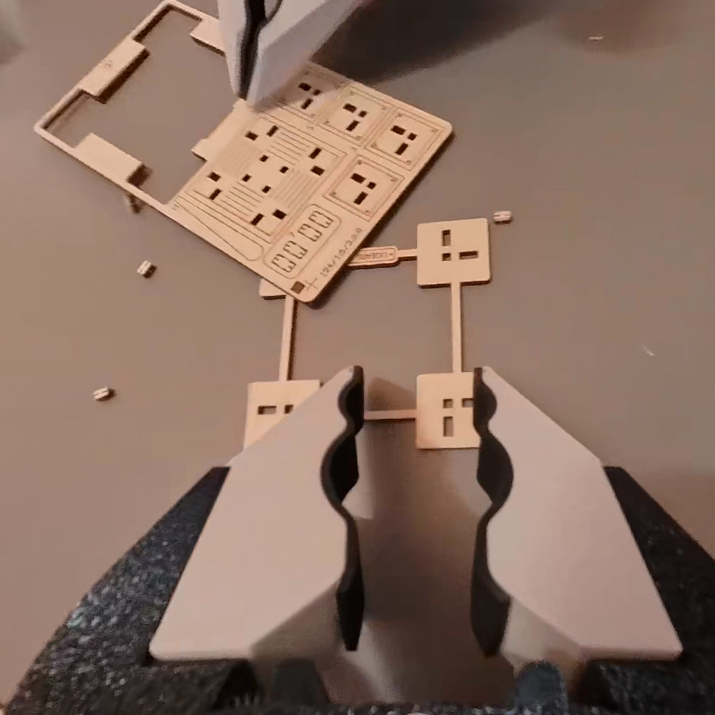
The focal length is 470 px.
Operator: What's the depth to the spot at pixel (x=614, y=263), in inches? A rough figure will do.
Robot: 6 inches
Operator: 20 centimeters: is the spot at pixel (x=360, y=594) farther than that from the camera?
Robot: nope
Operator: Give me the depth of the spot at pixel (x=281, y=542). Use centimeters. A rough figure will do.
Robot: 8 centimeters
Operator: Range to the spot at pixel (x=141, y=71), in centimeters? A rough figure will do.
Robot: 25 centimeters
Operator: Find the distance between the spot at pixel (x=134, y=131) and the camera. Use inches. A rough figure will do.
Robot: 9 inches
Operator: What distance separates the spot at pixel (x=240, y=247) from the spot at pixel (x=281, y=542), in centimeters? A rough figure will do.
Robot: 14 centimeters
